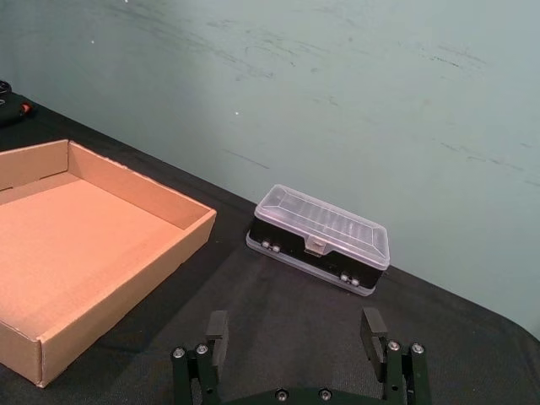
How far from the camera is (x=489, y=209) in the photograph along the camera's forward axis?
615 mm

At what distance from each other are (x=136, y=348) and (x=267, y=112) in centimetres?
55.7

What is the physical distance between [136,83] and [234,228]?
0.559 meters

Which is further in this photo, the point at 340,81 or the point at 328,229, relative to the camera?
the point at 340,81

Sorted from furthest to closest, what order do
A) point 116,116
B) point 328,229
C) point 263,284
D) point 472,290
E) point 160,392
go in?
point 116,116
point 472,290
point 328,229
point 263,284
point 160,392

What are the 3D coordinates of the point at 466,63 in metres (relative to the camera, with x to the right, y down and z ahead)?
(0.329, -0.233, 0.549)

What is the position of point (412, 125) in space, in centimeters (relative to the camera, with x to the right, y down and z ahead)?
(26.3, -14.4, 61.0)

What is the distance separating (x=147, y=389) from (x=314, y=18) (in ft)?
2.053

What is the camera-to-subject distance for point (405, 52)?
0.574 meters

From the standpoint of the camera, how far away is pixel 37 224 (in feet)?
0.987

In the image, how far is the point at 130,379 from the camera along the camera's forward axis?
8.32 inches

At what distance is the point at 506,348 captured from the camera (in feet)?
1.220

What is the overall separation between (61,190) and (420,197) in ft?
1.967

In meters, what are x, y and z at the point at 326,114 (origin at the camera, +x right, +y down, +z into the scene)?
(0.114, -0.176, 0.656)

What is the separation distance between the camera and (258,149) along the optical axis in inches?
28.83

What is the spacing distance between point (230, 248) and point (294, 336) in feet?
0.397

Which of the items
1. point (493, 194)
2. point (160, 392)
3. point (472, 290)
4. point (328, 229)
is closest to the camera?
point (160, 392)

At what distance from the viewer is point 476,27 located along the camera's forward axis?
52.9 centimetres

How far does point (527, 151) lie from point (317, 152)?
365mm

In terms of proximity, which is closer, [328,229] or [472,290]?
[328,229]

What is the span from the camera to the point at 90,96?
2.752 feet

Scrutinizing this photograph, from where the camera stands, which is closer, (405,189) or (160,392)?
(160,392)

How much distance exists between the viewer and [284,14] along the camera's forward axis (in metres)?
0.619
